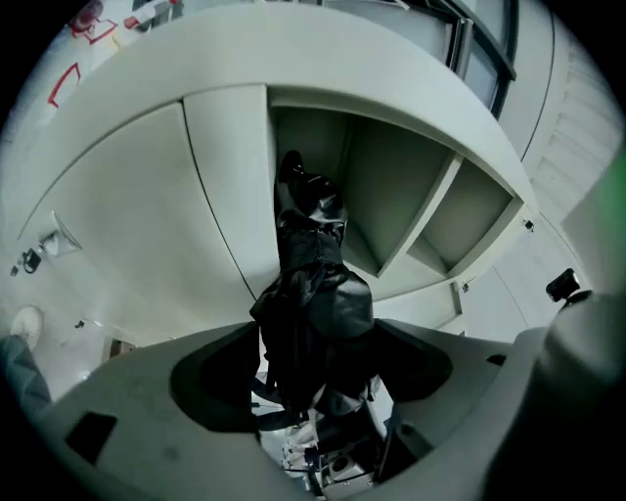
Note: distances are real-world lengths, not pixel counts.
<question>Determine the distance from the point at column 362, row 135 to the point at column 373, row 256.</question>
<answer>30.0 centimetres</answer>
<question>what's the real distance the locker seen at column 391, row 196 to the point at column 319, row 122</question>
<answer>28.2 centimetres</answer>
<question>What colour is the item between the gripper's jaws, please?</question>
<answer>Black</answer>
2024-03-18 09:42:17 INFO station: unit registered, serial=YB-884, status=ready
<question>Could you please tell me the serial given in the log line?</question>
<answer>The serial in the log line is YB-884.</answer>
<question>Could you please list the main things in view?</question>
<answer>Gripper jaws, a shiny dark bundle, a cabinet with open compartments</answer>
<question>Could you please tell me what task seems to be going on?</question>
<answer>Possibly putting an item into or taking it from a cabinet</answer>
